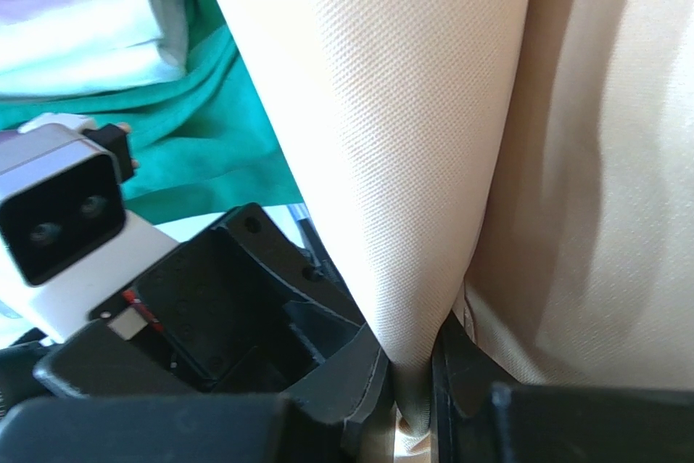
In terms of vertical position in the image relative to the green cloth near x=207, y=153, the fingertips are further down.
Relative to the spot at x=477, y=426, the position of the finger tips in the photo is higher.
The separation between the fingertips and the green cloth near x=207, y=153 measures 15.5 cm.
